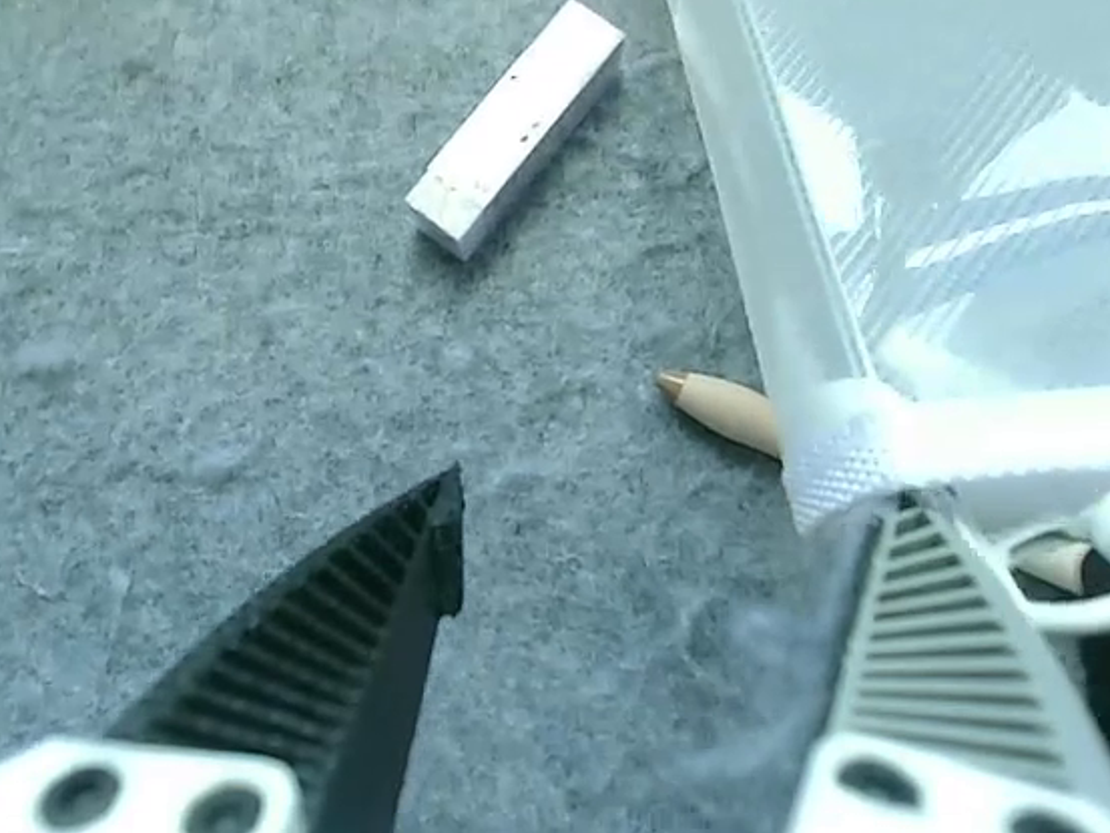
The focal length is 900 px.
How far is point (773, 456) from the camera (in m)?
0.187
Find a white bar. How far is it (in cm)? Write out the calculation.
Pixel: (512, 133)
Edges: (430, 234), (603, 21)
Span in pixels = √((603 - 430)² + (234 - 21)²) = 274 px
Real span ≈ 6.0 cm
Depth = focal length · real span / span in pixels = 900 · 6.0 / 274 = 19.7 cm
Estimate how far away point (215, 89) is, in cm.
22.1
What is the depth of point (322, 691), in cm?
9.0
